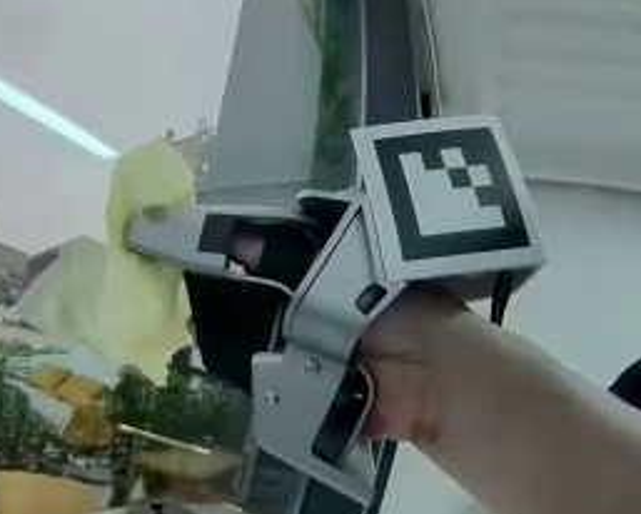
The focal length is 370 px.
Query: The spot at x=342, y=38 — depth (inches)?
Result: I'd say 41.9 in.
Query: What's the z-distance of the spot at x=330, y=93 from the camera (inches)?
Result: 39.4 in.
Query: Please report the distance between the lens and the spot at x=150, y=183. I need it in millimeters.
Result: Roughly 190 mm.
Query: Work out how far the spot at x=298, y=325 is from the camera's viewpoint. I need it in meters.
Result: 0.156 m.
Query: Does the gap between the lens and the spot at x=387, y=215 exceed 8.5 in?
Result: nope
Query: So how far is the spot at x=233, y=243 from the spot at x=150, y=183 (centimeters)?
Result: Best guess: 6.0 cm.
